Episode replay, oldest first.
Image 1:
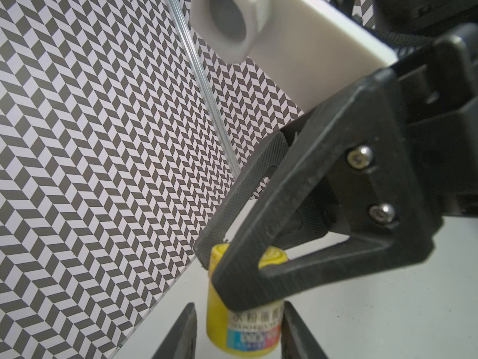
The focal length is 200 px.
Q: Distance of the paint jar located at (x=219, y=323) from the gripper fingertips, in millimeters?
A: ~16 mm
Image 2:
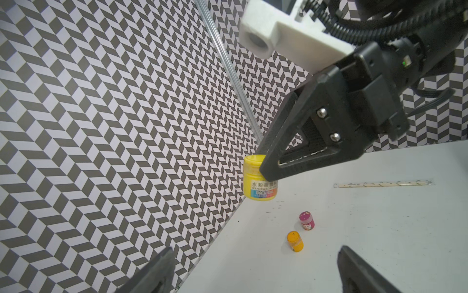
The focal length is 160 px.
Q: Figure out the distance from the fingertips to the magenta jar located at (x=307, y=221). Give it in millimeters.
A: ~380 mm
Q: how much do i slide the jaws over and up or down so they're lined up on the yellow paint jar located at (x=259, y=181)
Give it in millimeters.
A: 10 mm right and 4 mm up
